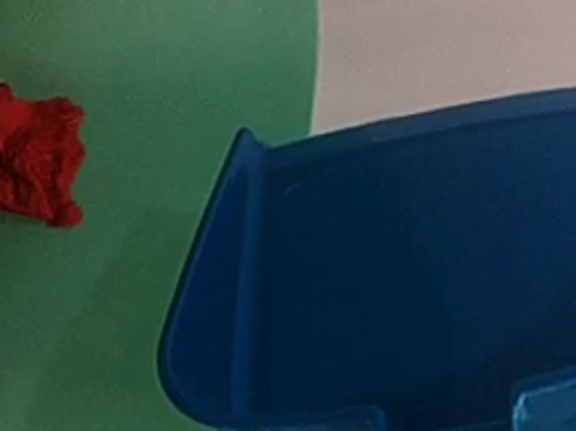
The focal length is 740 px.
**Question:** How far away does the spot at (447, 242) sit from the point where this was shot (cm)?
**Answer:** Approx. 15.0 centimeters.

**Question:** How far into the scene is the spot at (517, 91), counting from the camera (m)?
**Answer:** Approx. 0.478 meters.

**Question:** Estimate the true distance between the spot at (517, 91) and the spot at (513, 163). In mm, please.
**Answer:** Approx. 345 millimeters.

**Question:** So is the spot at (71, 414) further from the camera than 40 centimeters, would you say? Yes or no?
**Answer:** No.

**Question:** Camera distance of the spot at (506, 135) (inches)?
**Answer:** Approx. 6.4 inches.

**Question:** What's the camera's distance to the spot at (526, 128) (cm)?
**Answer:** Approx. 16.3 centimeters.

